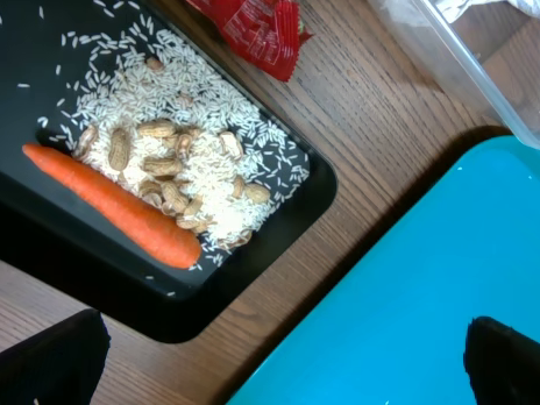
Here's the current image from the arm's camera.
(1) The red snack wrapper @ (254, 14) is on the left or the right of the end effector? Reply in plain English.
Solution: To center on the red snack wrapper @ (254, 14), the arm must translate left.
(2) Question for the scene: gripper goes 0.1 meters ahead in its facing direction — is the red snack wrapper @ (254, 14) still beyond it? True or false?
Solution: true
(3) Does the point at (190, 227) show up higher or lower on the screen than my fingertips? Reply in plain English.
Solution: The point at (190, 227) is higher in the picture.
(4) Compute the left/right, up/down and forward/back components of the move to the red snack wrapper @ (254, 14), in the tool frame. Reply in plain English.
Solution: The hand-frame displacement from the fingertips to the red snack wrapper @ (254, 14) is 0.018 meters left, 0.071 meters up and 0.164 meters forward.
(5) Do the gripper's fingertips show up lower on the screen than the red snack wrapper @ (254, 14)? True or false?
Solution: True.
